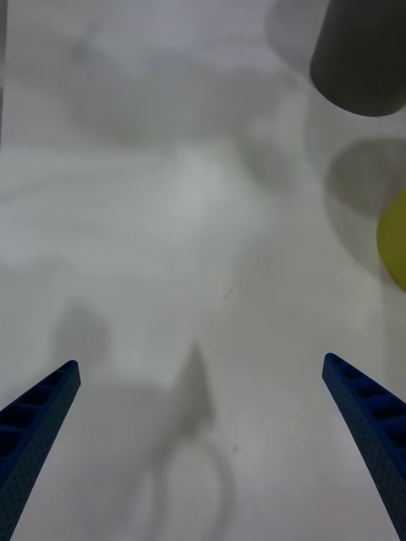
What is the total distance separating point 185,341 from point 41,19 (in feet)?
1.686

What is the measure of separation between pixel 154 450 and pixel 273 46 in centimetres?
59.1

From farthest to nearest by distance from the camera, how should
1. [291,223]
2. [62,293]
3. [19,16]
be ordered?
[19,16]
[291,223]
[62,293]

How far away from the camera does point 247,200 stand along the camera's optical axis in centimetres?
39.9

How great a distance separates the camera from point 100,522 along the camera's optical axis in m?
0.260

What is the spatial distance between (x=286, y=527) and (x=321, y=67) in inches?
22.23

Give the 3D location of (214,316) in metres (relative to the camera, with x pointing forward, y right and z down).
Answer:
(0.337, 0.015, 0.044)

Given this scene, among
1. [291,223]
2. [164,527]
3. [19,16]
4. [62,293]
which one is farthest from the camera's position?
[19,16]

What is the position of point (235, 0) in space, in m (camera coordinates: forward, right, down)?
(0.557, 0.061, -0.463)

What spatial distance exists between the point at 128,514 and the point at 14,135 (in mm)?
413

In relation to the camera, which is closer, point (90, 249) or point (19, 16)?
point (90, 249)

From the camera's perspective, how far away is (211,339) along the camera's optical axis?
1.076ft

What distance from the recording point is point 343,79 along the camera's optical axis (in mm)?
459

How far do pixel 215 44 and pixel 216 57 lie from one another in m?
0.029

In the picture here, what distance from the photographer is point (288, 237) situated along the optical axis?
0.387m

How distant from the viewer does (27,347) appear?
303 mm

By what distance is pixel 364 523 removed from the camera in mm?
289

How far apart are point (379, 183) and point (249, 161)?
0.182 m

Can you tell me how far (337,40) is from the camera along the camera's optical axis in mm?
431

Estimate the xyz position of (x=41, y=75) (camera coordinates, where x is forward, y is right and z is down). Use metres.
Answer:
(0.435, -0.210, -0.262)

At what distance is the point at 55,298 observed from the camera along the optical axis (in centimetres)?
32.3

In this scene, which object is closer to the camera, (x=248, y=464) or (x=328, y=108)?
(x=248, y=464)

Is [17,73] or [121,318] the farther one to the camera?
[17,73]
